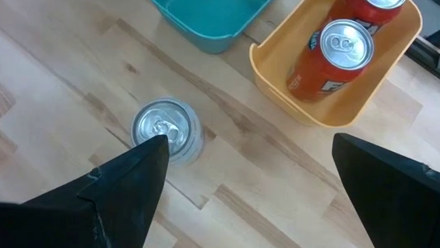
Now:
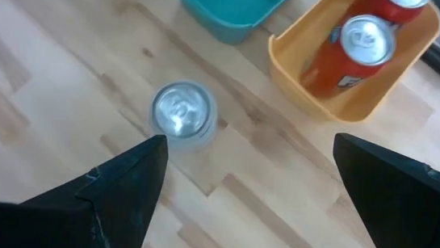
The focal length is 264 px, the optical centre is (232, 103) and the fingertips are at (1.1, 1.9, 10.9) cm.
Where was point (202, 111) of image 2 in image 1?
[184, 128]
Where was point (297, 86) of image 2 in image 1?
[281, 94]
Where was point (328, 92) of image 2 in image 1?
[313, 97]
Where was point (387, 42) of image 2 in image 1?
[367, 45]
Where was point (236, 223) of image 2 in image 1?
[230, 234]
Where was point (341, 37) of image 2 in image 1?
[320, 43]
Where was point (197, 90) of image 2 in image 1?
[177, 108]
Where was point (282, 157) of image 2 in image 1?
[272, 164]
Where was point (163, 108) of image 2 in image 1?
[145, 127]
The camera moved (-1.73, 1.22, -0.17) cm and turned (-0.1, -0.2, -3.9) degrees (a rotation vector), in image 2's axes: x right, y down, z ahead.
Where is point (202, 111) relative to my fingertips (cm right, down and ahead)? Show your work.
In image 1: (184, 128)
Lens distortion: small
Without the rotation = (184, 128) rotated by (0.1, 0.2, 3.9) degrees = (183, 124)
Parallax in x = 183 - 202 = -19 px
Pixels from centre = 183 - 232 = -49 px
Depth = (focal length * move right - pixels from centre * move ahead) / parallax = (264 * (-1.73) - (-49) * (-0.17)) / (-19) = (-456.72 - 8.33) / (-19) = -465.05 / (-19) = 24.5 cm
Right of the camera = (x - centre x) * depth / focal length = (202 - 232) * 24.5 / 264 = -2.8 cm
Down from the camera = (y - centre y) * depth / focal length = (111 - 103) * 24.5 / 264 = 0.7 cm
From the fingertips = (right, down, depth) - fingertips = (-2.8, 0.7, 24.5) - (1.1, 1.9, 10.9) = (-3.9, -1.2, 13.6) cm
Would closing now pinch that exact spot? no
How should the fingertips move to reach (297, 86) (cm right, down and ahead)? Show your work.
In image 1: (281, 94)
Lens distortion: small
Without the rotation = (281, 94) rotated by (0.1, 0.2, 3.9) degrees = (282, 97)
Parallax in x = 282 - 297 = -15 px
Pixels from centre = 282 - 232 = 50 px
Depth = (focal length * move right - pixels from centre * move ahead) / parallax = (264 * (-1.73) - 50 * (-0.17)) / (-15) = (-456.72 - (-8.5)) / (-15) = -448.22 / (-15) = 29.9 cm
Right of the camera = (x - centre x) * depth / focal length = (297 - 232) * 29.9 / 264 = 7.4 cm
Down from the camera = (y - centre y) * depth / focal length = (86 - 103) * 29.9 / 264 = -1.9 cm
From the fingertips = (right, down, depth) - fingertips = (7.4, -1.9, 29.9) - (1.1, 1.9, 10.9) = (6.3, -3.8, 19.0) cm
Would closing now pinch that exact spot? no
